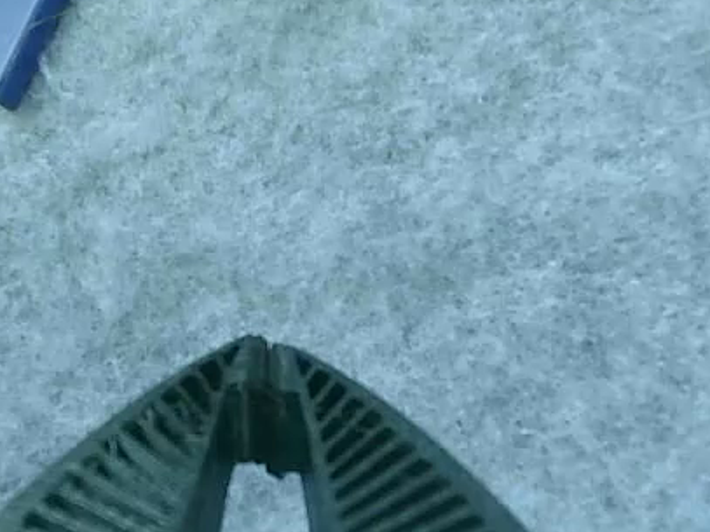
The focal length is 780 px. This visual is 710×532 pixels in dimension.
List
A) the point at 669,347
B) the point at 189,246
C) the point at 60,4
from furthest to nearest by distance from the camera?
the point at 60,4 → the point at 189,246 → the point at 669,347

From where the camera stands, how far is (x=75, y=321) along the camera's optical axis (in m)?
0.167

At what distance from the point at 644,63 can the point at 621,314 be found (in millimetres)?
51

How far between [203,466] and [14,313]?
89mm

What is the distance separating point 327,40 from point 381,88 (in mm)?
18

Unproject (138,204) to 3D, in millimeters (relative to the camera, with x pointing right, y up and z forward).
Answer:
(-48, 13, 172)

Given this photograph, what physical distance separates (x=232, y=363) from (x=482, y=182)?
6.6cm

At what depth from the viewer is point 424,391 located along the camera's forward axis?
15.1cm

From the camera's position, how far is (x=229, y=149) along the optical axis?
0.171 m

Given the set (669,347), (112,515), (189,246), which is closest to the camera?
(112,515)

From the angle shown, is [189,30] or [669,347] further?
[189,30]

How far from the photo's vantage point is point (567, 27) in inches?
6.42

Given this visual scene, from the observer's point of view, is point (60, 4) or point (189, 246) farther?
point (60, 4)

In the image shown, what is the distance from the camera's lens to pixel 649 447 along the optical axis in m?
0.142

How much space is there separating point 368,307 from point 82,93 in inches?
3.44

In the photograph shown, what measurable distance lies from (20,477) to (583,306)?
0.117 m

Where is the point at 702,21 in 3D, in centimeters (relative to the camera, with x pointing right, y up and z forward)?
(6.9, 4.9, 15.8)

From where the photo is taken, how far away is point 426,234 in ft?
0.519

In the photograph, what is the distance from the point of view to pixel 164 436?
0.105 meters

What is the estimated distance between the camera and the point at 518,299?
0.152 metres

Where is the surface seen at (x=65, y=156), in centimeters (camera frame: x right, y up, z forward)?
(-6.7, 2.5, 17.9)

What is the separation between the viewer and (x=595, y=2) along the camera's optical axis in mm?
163
